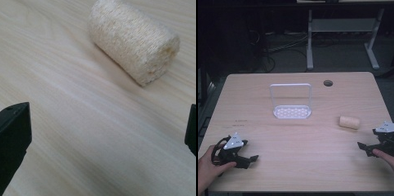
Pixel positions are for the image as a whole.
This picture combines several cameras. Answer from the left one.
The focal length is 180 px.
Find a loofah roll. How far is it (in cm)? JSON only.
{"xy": [133, 39], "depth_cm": 14.2}
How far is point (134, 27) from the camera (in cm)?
14.4
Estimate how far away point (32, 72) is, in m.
0.179
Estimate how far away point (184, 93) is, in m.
0.166
